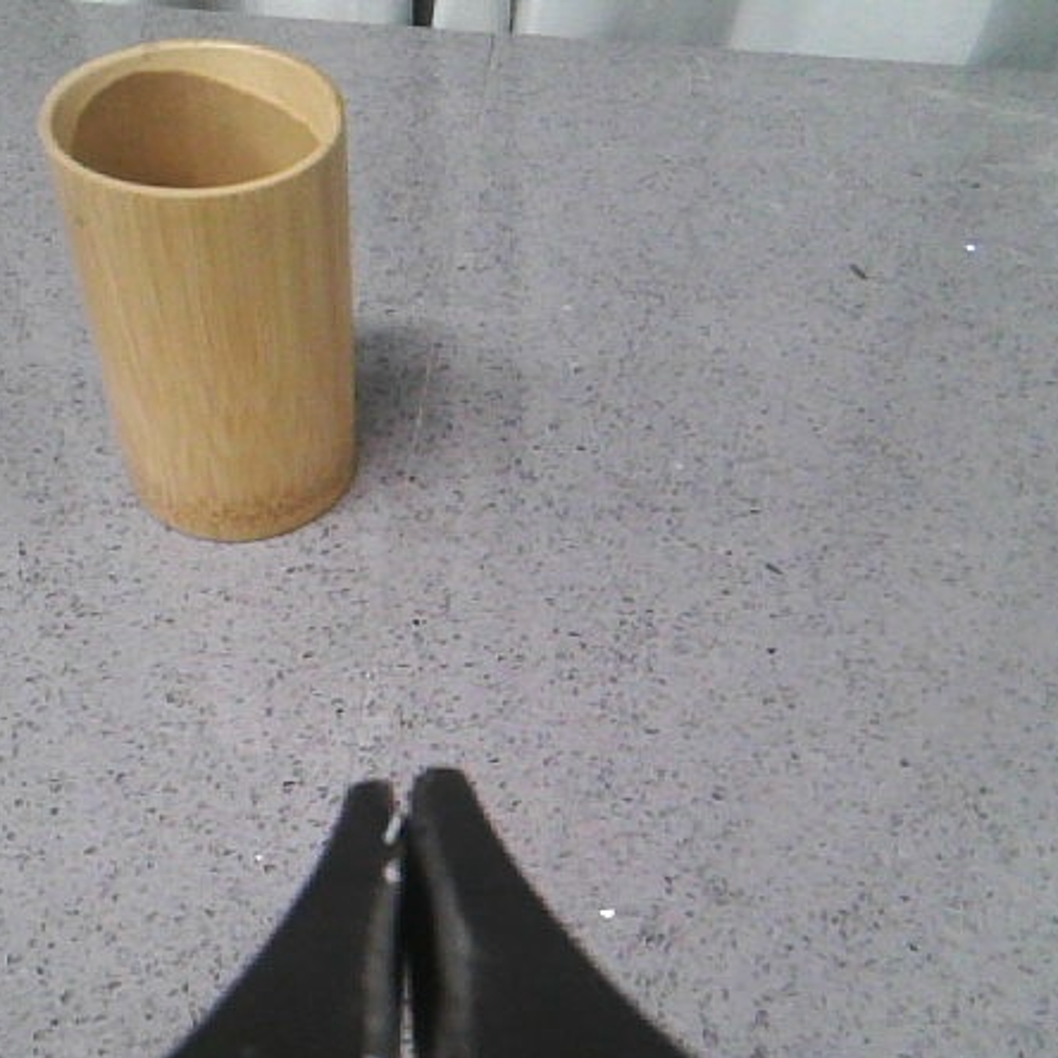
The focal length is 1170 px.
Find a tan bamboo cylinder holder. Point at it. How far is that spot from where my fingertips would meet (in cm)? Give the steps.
Where the fingertips would meet: at (429, 866), depth ≈ 11.7 cm
Tan bamboo cylinder holder: at (194, 148), depth ≈ 35.2 cm
Forward = object depth − fingertip depth = 35.2 − 11.7 = 23.5 cm
Right of the fingertips ≈ -6.4 cm
Down from the fingertips ≈ -15.0 cm
Total distance = √(forward² + right² + down²) = √(23.5² + (-6.4)² + (-15.0)²) = 28.6 cm
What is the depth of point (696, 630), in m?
0.361
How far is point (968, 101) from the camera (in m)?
0.581
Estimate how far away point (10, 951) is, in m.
0.292
